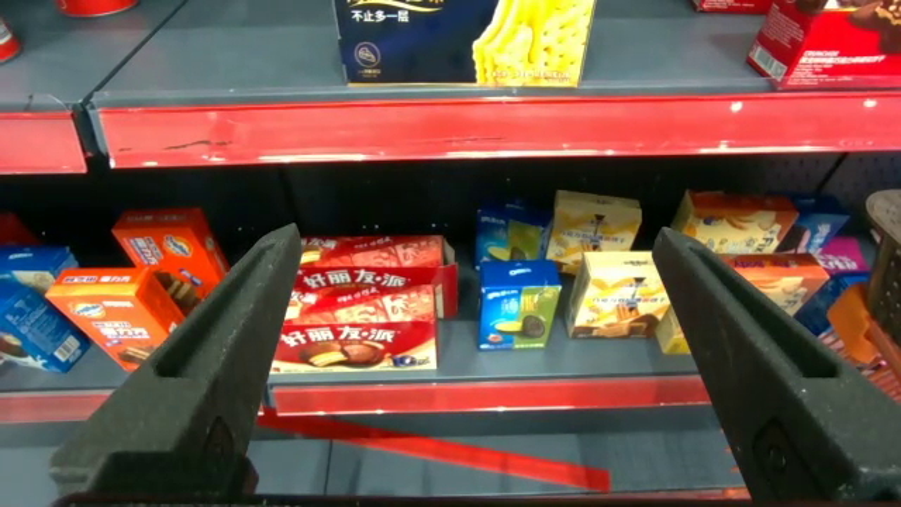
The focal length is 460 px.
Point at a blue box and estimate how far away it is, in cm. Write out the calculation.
Location: (521, 282)
Endpoints: (482, 305), (556, 305)
Apparent size = 556 - 482 = 74 px
Real size ≈ 9.7 cm
Distance = focal length * real size / apparent size = 460 * 9.7 / 74 = 60.3 cm
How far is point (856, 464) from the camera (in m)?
0.064
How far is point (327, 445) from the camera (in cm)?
93.1
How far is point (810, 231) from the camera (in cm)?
60.5
